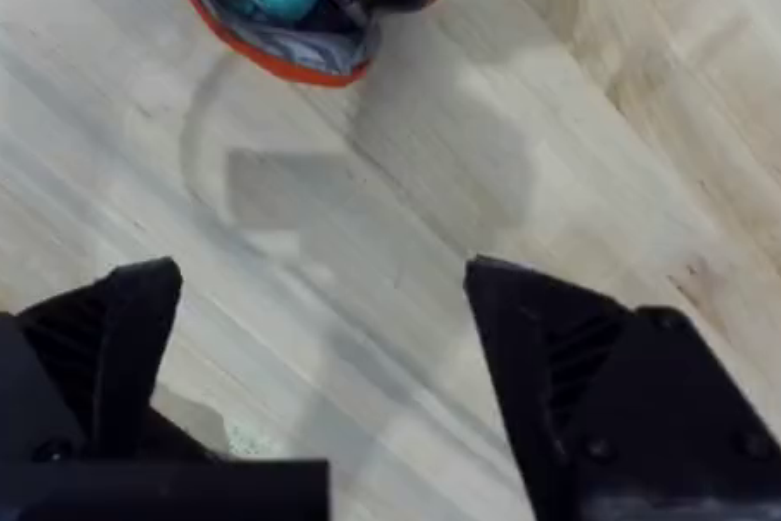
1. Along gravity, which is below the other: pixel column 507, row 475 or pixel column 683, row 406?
pixel column 507, row 475
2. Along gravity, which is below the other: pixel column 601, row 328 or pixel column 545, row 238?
pixel column 545, row 238
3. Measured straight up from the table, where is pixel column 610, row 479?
33.4 cm
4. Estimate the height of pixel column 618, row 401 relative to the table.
32.0 cm
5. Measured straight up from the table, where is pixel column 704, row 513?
33.8 cm
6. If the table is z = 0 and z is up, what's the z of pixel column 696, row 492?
33.6 cm
